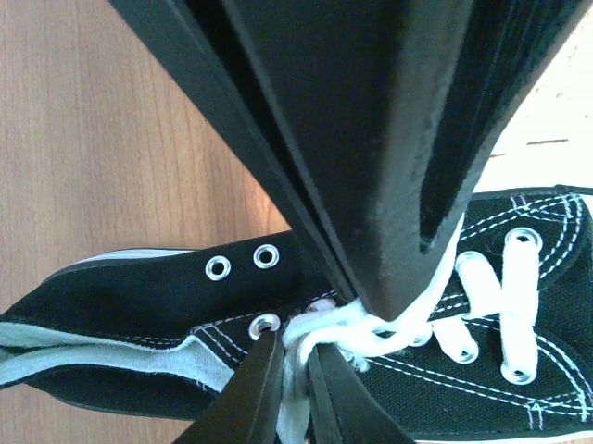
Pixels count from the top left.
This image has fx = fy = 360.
1. How should the gripper move sideways to line up with the shoe: to the left or to the right?
left
2. Gripper fingertips to the metal eyelet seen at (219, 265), straight line: at most 0.02 m?
no
3. Suppose the gripper extends 0.049 m forward. Do the fingertips end up beyond the point level with the shoe?
yes
